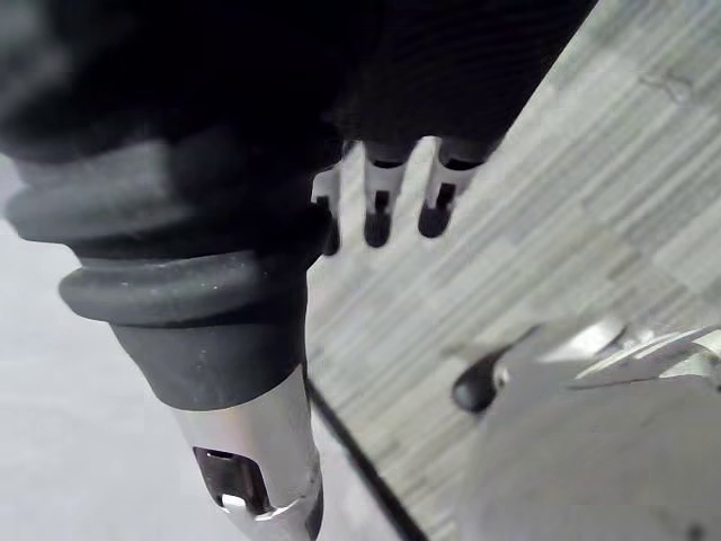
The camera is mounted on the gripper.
Q: what is distance of point (340, 263) to the camera
In cm, please. Number only.
A: 71.6
Q: How far from the camera would you say point (317, 200) is (cm)? Number only.
A: 14.6
Q: How do point (514, 221) and point (489, 125) compare, which is closer to the camera?
A: point (489, 125)
Q: How do point (379, 230) and point (696, 157) compare, which is closer to the camera?
A: point (379, 230)
Q: how far is point (703, 63) from point (696, 157) in real life
In cm, please. Number only.
A: 14.8
Q: Please tell me the depth of point (703, 63) as seen from the camera. In cm, please. Number only.
A: 49.2
